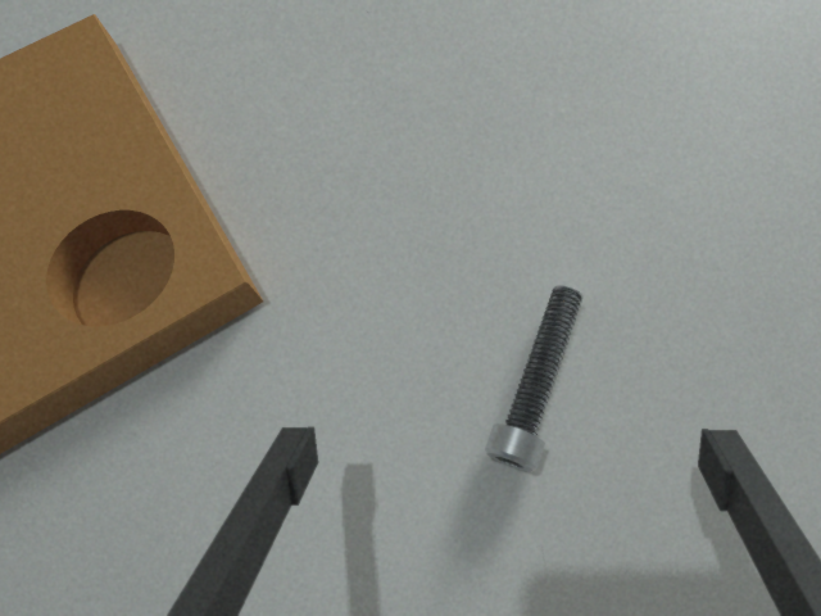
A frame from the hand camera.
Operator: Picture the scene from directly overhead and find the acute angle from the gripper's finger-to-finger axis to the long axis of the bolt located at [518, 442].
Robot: About 70 deg.
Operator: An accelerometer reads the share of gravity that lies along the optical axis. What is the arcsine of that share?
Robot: About 67 deg.
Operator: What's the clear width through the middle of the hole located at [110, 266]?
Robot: About 4 cm.
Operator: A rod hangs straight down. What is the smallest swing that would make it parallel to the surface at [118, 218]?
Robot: About 0 deg.
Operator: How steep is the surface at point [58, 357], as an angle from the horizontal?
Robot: About 0 deg.
